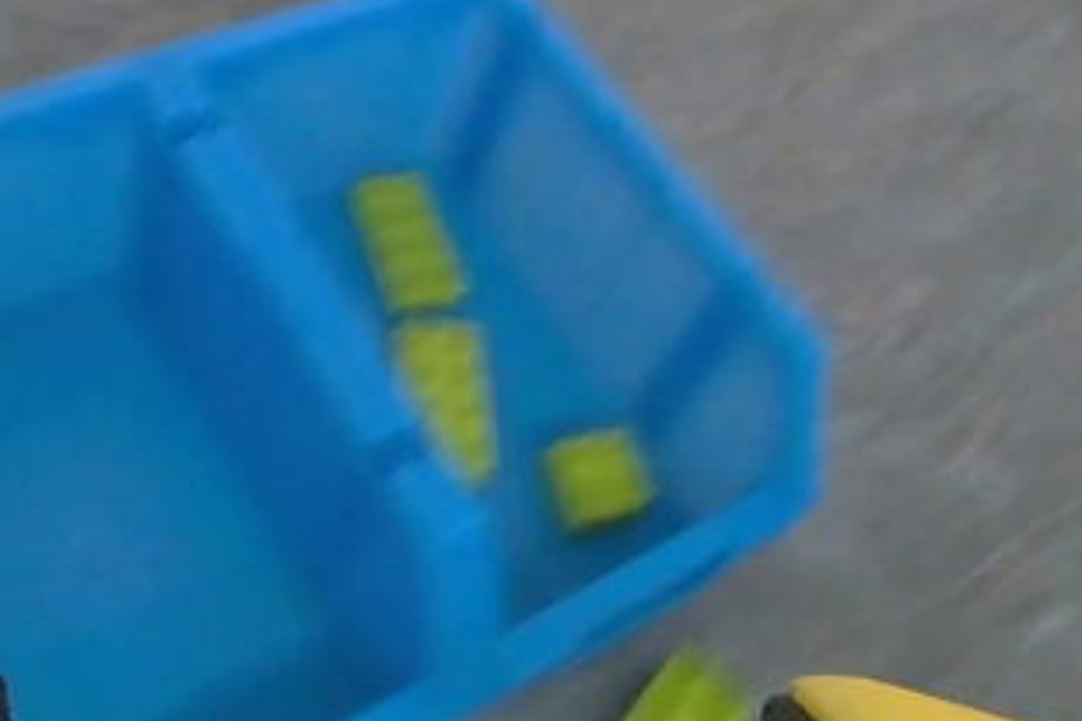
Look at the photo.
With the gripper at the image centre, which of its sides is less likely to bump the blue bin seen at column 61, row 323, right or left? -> right
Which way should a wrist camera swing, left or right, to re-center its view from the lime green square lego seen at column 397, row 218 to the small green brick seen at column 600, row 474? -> right
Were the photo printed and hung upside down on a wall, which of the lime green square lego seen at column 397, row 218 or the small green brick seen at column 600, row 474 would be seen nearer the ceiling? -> the small green brick
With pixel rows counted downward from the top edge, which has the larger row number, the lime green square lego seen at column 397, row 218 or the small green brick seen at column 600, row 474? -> the small green brick
